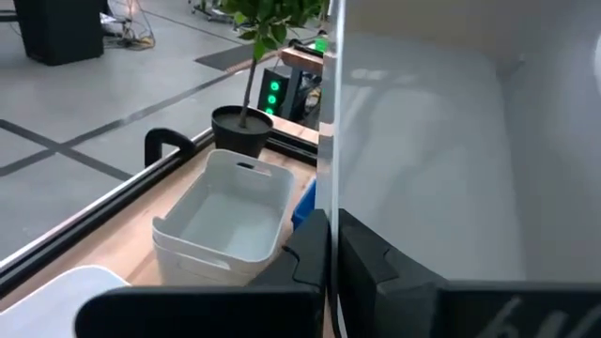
please estimate depth for the spot at 465,130
In mm, please. Format: JSON
=> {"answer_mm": 198}
What is the distance between the camera and the spot at 303,268 in mm? Format: JSON
=> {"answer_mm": 64}
Now determine: the spot at 130,147 or the spot at 470,101, which is farther from the camera? Format: JSON
=> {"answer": "spot at 130,147"}
I'm wondering how far the spot at 385,101 is from the spot at 388,204. In mm, please. Format: JSON
=> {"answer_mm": 65}
